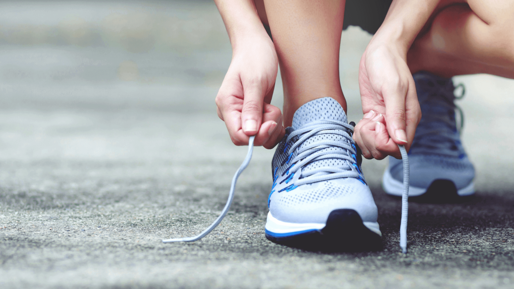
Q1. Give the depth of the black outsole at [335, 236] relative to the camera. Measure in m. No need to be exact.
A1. Around 0.54 m.

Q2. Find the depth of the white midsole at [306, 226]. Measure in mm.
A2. Around 559 mm.

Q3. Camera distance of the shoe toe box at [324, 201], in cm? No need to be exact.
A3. Around 56 cm.

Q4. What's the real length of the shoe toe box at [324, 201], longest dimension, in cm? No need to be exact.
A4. Around 9 cm.

